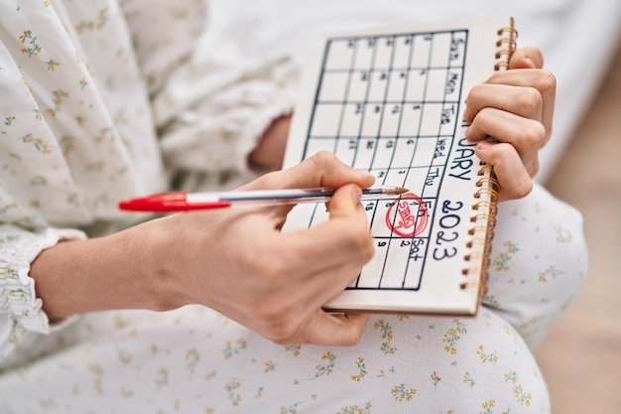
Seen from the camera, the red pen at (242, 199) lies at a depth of 48 cm.
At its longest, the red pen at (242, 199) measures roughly 15 cm.
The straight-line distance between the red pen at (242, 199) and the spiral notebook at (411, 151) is 13 cm.
